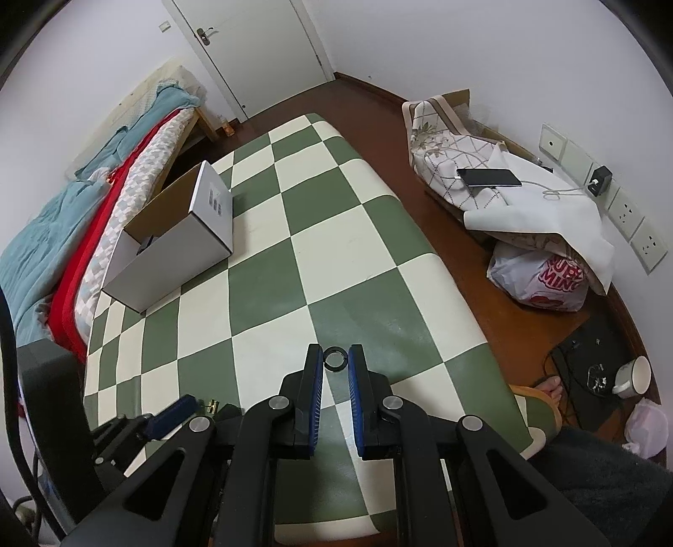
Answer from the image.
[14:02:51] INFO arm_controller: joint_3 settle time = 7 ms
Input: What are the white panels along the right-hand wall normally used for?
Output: They are wall sockets, used for plugging in electrical devices.
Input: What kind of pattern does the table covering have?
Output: Green and cream checks
Input: Could you estimate how far the charging phone at x=490, y=178 is from the camera (centimetres)? Round it.
Output: 49 cm.
Input: How far off is the plastic bag at x=542, y=277 from whoever took this picture (centimetres)? Round it.
Output: 41 cm.
Input: Any idea how far the charging phone at x=490, y=178 is from the plastic bag at x=542, y=277 (centimetres)? Round it.
Output: 26 cm.
Input: distance between point x=165, y=343 and point x=515, y=313 (centimetres)? Round it.
Output: 70 cm.
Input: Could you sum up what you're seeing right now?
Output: My gripper is holding a small dark ring above a table in a bedroom, with an open box on the table, a bed to the left and a door at the back.
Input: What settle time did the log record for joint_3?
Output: 7 ms
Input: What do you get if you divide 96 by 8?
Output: 12
